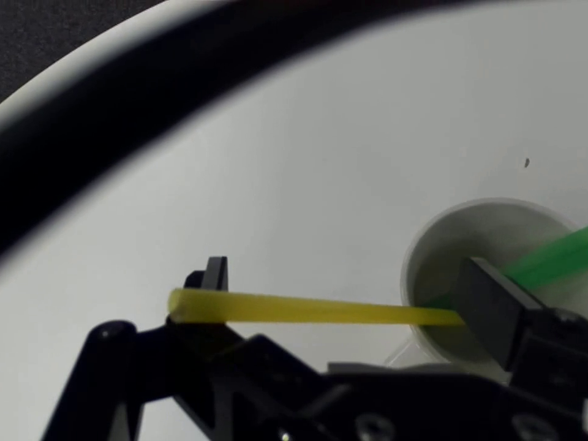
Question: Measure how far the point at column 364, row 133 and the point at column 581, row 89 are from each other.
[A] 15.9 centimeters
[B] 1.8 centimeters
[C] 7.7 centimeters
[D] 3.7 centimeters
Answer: A

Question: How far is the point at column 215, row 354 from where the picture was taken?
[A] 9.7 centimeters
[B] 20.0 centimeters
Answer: A

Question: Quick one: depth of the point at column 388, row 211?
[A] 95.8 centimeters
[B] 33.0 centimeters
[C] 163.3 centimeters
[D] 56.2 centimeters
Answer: B

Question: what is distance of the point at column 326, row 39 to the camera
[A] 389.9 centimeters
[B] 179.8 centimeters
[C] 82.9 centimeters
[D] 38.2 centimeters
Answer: D

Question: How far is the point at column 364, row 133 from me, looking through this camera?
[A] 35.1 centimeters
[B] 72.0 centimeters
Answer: A

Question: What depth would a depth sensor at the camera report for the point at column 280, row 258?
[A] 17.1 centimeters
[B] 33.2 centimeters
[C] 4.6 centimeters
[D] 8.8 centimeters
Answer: B

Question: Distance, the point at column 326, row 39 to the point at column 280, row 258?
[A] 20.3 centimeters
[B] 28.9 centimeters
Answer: A

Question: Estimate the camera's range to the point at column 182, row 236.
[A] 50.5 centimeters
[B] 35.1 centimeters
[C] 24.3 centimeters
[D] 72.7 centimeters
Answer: B

